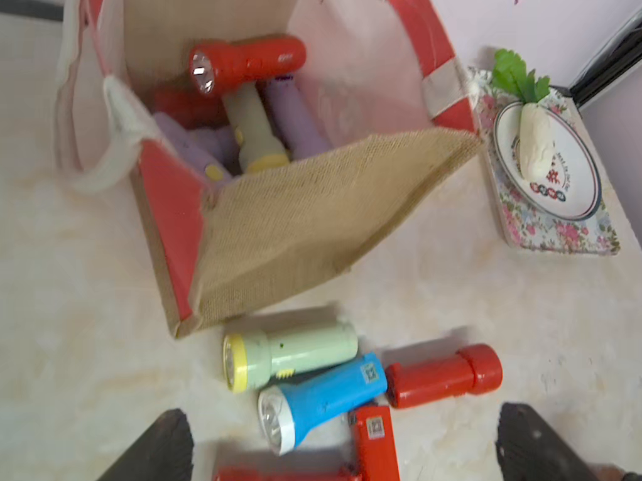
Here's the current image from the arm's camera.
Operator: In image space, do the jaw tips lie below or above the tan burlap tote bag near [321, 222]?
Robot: Below.
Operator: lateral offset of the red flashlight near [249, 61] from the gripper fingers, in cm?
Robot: Left 8.6 cm.
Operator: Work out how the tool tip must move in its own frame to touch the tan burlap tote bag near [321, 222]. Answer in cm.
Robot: Left 1.3 cm, down 5.3 cm and forward 18.4 cm.
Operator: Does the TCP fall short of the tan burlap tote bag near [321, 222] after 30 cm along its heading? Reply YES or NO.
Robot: NO.
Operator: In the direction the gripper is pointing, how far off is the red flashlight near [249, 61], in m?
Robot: 0.346 m.
